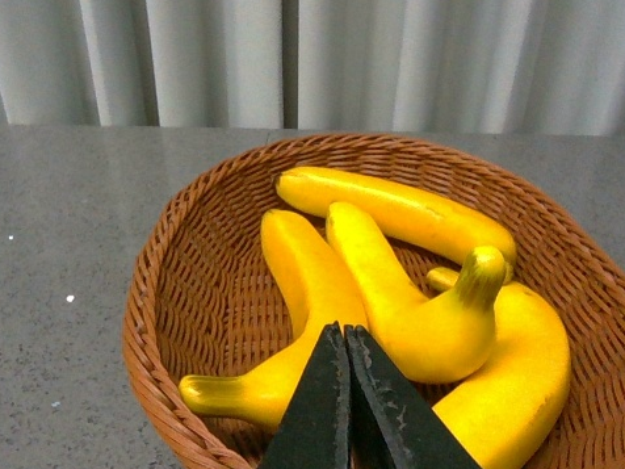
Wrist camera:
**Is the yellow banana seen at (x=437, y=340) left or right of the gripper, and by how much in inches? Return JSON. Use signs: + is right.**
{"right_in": 2.3}

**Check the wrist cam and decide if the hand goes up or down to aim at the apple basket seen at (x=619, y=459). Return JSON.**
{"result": "down"}

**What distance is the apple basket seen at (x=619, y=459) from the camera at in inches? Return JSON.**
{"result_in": 7.7}

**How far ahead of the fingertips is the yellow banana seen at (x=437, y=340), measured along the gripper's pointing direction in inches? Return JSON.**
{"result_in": 3.6}

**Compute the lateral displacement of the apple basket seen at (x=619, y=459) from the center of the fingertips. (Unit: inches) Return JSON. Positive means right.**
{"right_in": 4.7}

